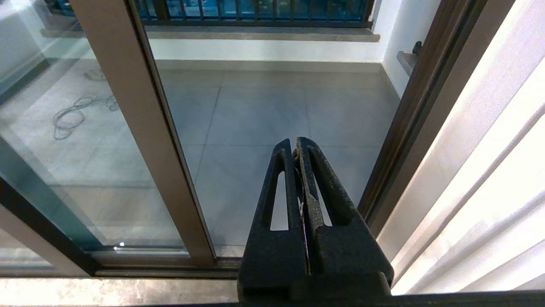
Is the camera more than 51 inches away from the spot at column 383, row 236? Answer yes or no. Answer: No.
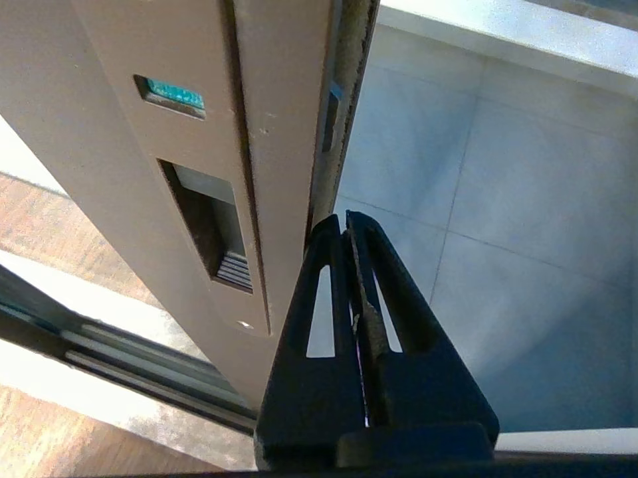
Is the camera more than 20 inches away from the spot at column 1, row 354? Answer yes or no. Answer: Yes.
